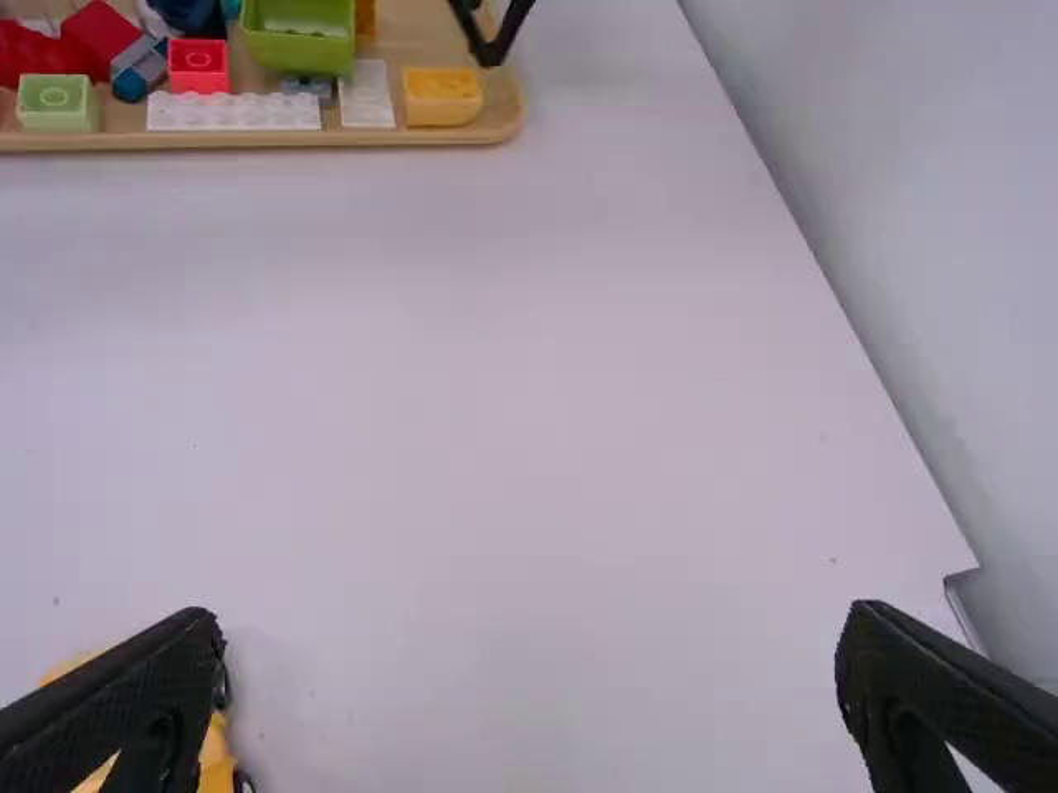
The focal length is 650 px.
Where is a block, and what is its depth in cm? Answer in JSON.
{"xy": [442, 98], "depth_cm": 41.0}
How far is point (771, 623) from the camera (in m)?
0.312
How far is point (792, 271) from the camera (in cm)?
43.2
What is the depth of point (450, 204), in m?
0.399
